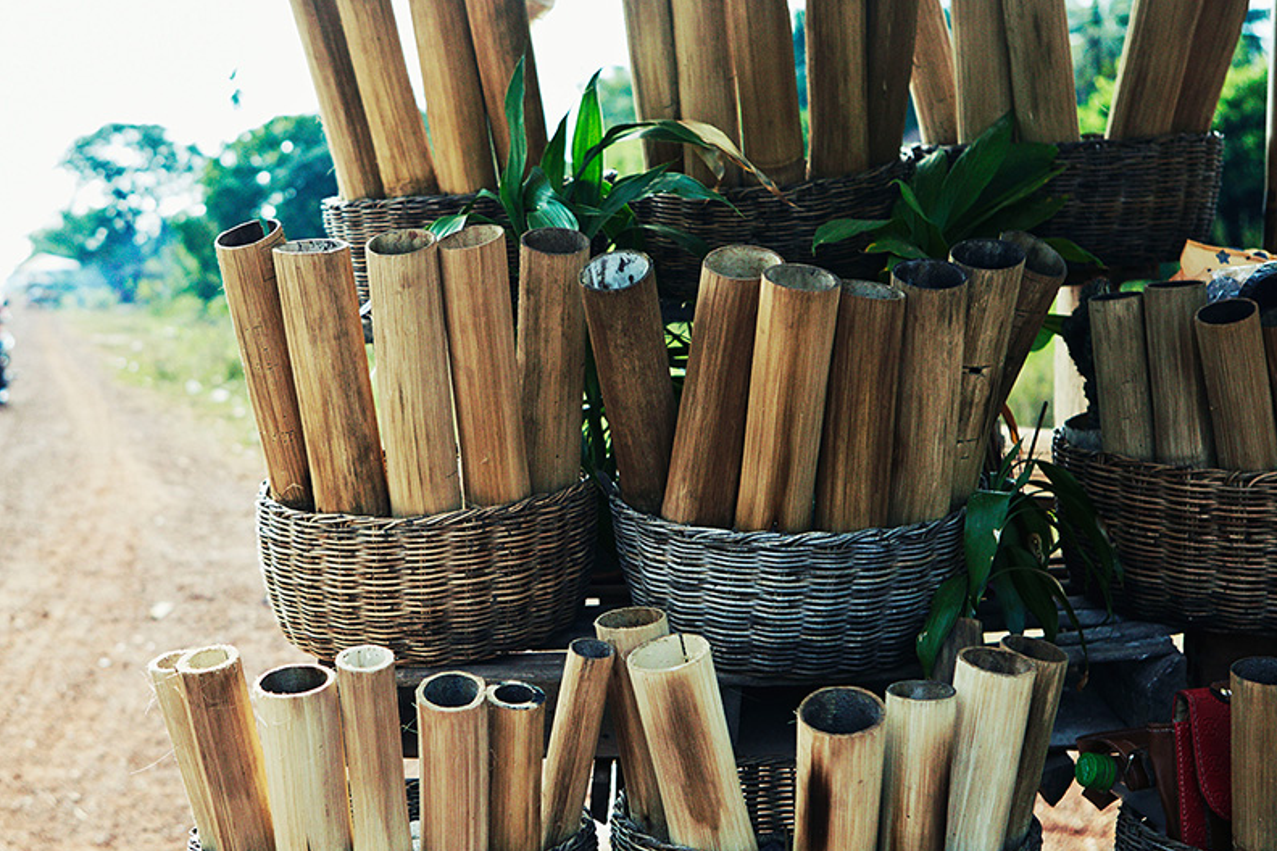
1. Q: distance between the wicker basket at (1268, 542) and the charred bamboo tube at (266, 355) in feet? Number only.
2.9
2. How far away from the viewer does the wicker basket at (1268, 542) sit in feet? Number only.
4.5
